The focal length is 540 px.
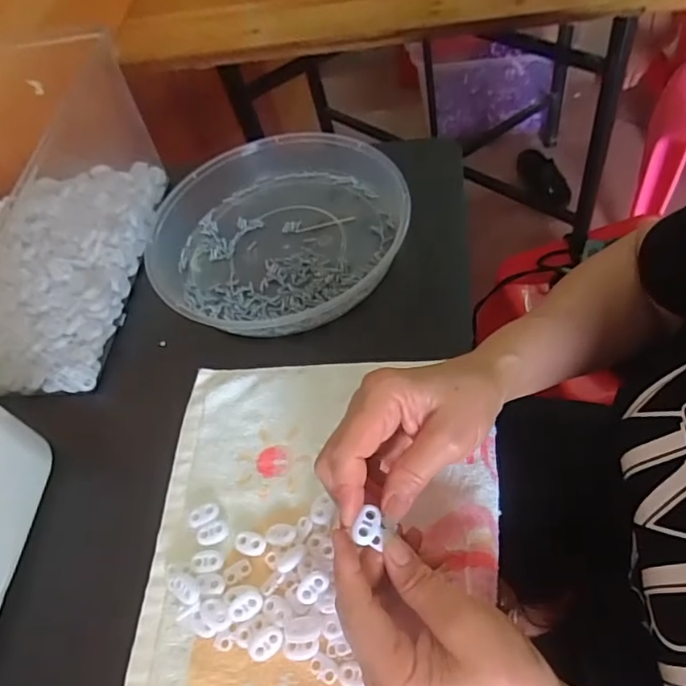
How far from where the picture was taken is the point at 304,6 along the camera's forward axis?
841 mm

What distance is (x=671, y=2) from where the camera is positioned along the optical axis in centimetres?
68.8

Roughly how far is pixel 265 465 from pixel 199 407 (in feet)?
0.269

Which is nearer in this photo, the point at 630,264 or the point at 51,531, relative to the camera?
the point at 630,264

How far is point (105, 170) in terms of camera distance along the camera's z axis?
2.011ft

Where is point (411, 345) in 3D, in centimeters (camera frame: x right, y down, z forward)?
(11.0, 0.5, 85.7)

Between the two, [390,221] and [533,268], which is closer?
[390,221]

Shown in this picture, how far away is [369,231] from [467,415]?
0.273 metres

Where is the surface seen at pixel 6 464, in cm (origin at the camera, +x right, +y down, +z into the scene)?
(-23.1, 8.6, 39.2)

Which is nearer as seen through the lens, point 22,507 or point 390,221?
point 22,507

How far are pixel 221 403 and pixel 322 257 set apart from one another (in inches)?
6.42

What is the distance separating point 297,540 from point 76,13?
1087mm

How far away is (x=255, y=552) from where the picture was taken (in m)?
0.357

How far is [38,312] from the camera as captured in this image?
1.700ft

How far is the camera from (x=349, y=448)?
0.923 ft

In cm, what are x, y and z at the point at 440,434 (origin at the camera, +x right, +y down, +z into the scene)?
(5.3, 5.0, 28.7)

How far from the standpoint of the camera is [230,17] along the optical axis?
0.862m

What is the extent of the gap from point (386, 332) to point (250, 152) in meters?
0.353

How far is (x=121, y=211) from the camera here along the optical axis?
22.06 inches

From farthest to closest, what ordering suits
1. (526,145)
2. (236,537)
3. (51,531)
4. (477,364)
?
1. (526,145)
2. (51,531)
3. (236,537)
4. (477,364)

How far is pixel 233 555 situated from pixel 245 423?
10.2cm

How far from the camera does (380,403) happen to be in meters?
0.289

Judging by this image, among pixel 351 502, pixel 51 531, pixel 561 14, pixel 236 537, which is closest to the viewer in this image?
pixel 351 502
